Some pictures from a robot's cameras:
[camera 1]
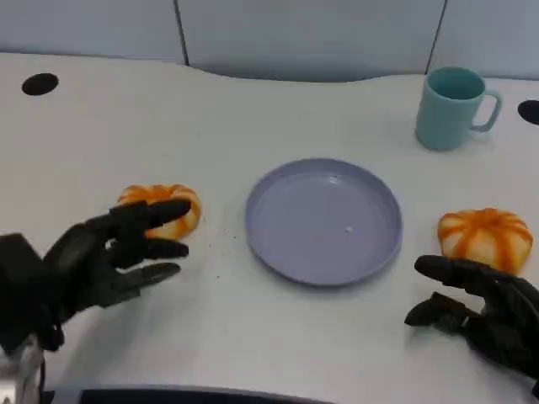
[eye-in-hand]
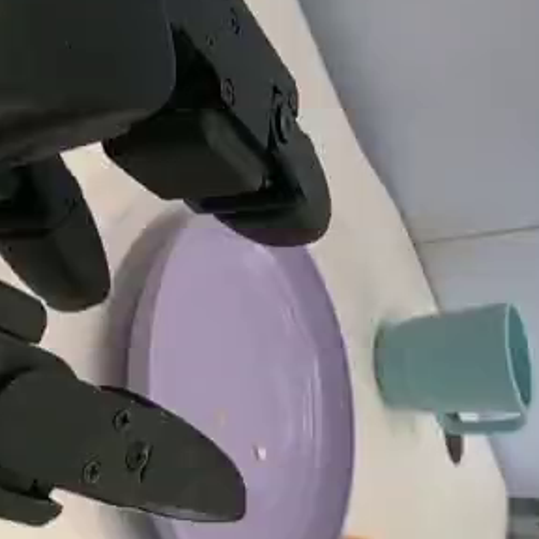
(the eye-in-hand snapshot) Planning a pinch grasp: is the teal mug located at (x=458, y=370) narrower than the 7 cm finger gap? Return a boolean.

false

